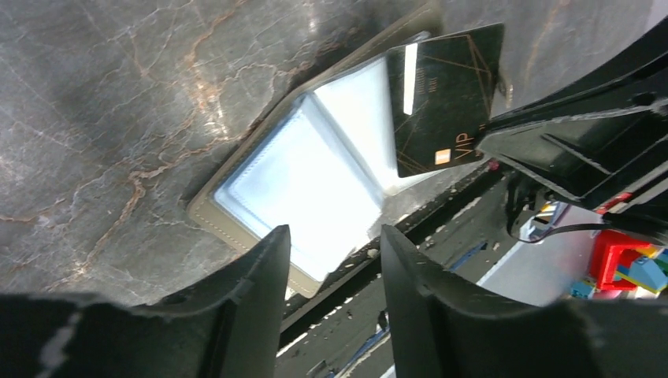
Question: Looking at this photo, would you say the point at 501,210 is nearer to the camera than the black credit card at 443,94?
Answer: no

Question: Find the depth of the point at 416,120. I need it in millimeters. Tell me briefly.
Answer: In camera coordinates, the point at 416,120 has a depth of 183 mm.

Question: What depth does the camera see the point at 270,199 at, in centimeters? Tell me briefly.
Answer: Along the camera's viewing axis, the point at 270,199 is 17.3 cm out.

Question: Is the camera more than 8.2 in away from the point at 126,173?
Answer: no

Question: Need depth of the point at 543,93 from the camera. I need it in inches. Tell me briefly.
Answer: The camera is separated from the point at 543,93 by 13.7 in.

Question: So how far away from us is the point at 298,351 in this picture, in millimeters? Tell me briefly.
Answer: From the lens, the point at 298,351 is about 237 mm away.

